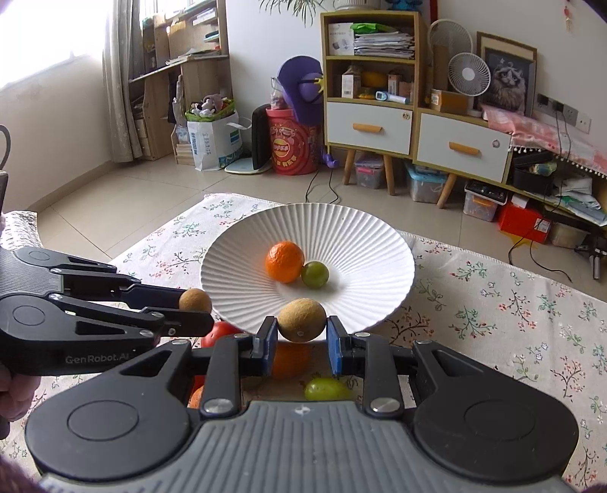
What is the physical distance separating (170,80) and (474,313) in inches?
87.95

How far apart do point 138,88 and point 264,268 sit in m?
2.164

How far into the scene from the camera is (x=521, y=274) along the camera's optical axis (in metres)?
0.274

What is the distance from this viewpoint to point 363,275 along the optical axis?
273mm

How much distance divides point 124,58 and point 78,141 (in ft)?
2.332

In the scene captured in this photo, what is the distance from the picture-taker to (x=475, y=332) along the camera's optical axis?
0.228m

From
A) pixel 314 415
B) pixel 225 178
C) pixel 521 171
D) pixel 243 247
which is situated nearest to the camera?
pixel 314 415

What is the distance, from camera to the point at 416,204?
1.079m

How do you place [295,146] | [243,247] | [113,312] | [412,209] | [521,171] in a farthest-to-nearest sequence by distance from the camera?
[295,146] > [412,209] > [521,171] > [243,247] > [113,312]

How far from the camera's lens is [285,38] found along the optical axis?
1.107 metres

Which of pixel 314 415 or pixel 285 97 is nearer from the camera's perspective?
pixel 314 415

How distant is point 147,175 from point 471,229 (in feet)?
6.052

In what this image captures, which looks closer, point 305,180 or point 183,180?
point 305,180

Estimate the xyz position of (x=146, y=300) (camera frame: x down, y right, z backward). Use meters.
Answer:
(0.030, -0.107, -0.173)

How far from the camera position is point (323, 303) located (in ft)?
0.853

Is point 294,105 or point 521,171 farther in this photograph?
point 294,105

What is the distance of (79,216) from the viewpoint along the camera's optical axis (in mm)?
1242

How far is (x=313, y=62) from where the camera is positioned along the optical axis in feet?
3.519

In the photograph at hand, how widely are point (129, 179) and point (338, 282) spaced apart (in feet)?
6.103

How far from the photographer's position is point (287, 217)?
1.109 feet

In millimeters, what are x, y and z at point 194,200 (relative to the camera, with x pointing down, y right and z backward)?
(-263, -491, -1226)

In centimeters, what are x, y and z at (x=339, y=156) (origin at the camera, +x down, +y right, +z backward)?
(-45.2, 17.1, -120.0)

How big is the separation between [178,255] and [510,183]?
3.537ft
